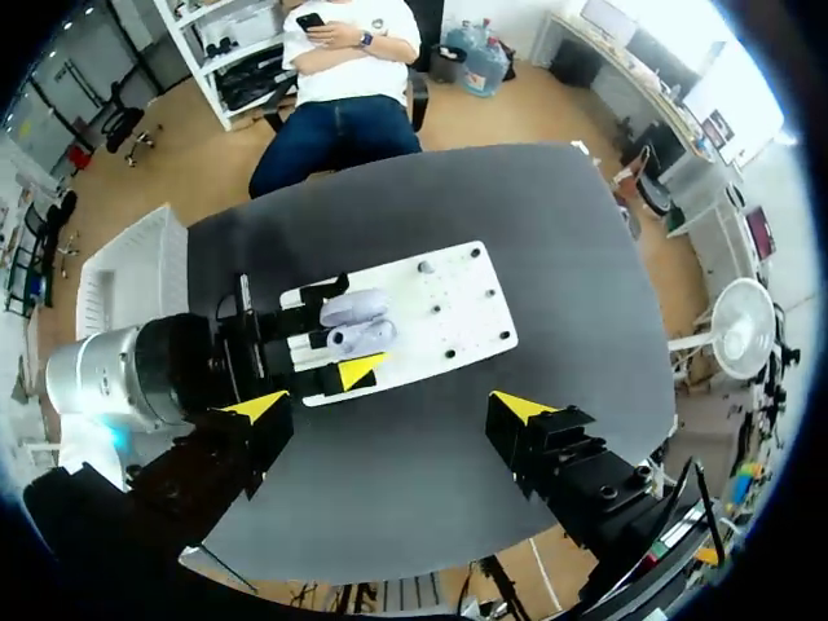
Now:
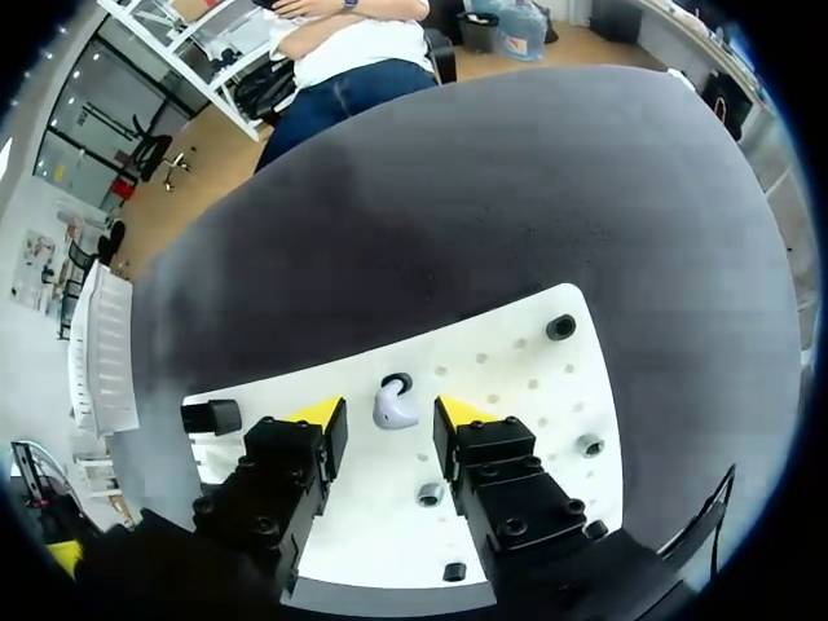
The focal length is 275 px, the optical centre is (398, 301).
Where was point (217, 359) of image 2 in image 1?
[312, 268]
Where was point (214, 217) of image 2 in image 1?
[296, 194]
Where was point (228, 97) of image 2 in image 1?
[212, 83]
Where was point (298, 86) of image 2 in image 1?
[299, 96]
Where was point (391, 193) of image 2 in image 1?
[411, 203]
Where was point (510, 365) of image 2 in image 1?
[457, 265]
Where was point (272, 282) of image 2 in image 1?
[353, 232]
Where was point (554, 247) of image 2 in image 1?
[472, 230]
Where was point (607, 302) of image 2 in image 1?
[492, 250]
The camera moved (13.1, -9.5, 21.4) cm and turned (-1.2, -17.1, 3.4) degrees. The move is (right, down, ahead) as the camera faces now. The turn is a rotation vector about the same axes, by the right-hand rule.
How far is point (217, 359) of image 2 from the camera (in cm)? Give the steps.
Same point in image 1: (312, 268)
Lens distortion: too large to triangulate
Depth by eye ≈ 17.7 cm
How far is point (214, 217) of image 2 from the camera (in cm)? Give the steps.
Same point in image 1: (296, 194)
Lens distortion: too large to triangulate
Depth by eye ≈ 21.8 cm
